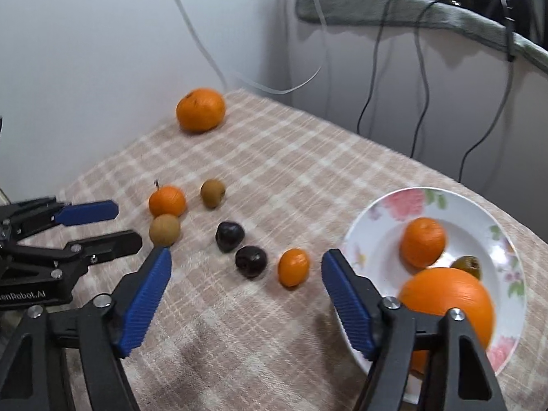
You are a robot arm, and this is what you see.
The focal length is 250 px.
- From this photo, how wide is the small mandarin at [293, 266]? (in inches)
- 1 in
- what is distance of the big orange at [200, 109] to the camera
A. 19 in
B. 13 in
C. 6 in
D. 9 in
- B
- Estimate, in the real 3D scene, the distance from the small mandarin at [293, 266] to the stemmed mandarin at [167, 201].
A. 15 in
B. 5 in
C. 25 in
D. 9 in
- B
- the depth at the stemmed mandarin at [167, 201]?
A. 19 in
B. 9 in
- B
